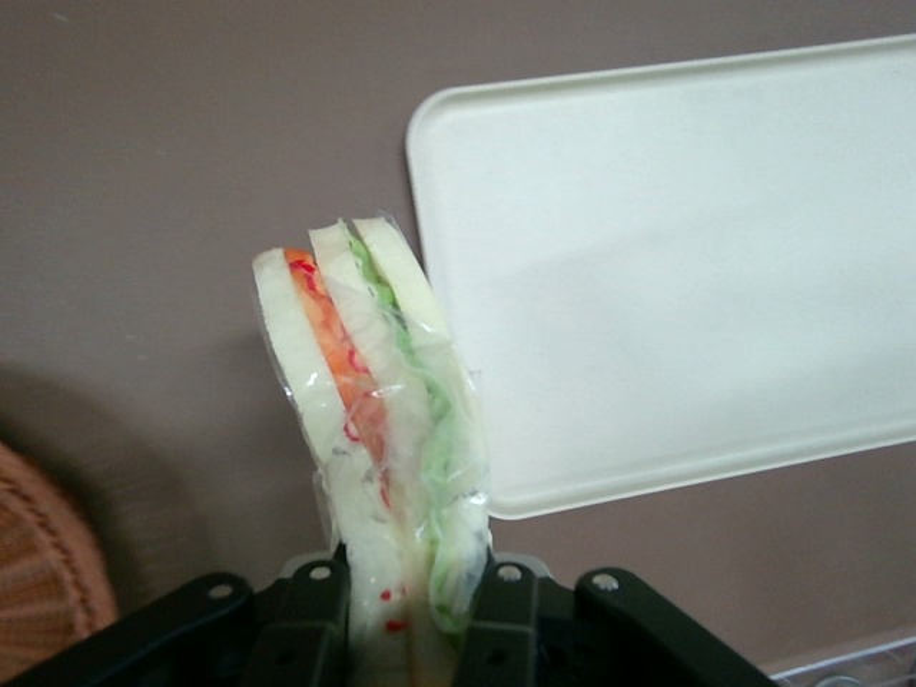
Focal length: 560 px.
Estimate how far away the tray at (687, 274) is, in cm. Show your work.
Physical size ≈ 27.1 cm
Opposite edges: (658, 66), (706, 481)
Size in pixels = sqrt((706 - 658)^2 + (481 - 66)^2) = 418 px
Depth = focal length * physical size / size in pixels = 560 * 27.1 / 418 = 36.3 cm
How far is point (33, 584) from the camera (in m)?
0.32
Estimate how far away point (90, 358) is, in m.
0.33
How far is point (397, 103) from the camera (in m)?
0.34
